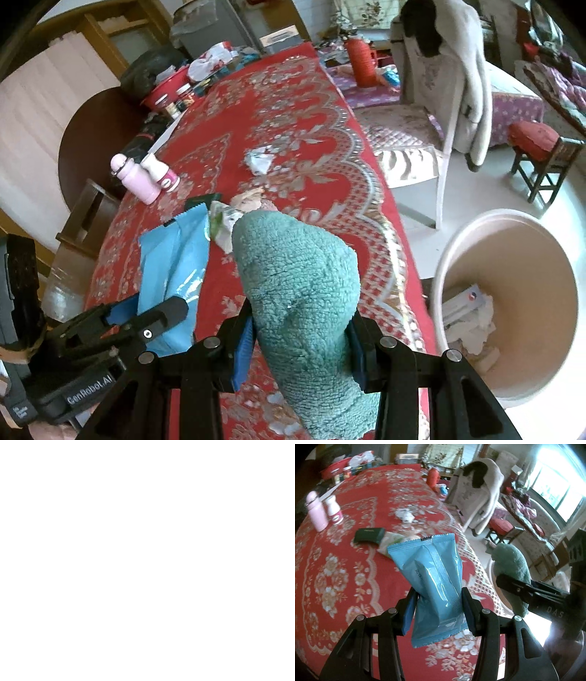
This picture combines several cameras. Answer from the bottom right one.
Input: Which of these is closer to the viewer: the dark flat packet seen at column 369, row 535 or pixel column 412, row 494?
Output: dark flat packet seen at column 369, row 535
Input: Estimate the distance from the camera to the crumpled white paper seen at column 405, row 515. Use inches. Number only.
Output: 11.2
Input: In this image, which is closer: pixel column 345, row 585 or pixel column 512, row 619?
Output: pixel column 512, row 619
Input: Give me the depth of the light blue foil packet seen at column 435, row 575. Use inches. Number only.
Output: 4.0
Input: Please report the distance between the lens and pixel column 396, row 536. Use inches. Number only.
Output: 8.7
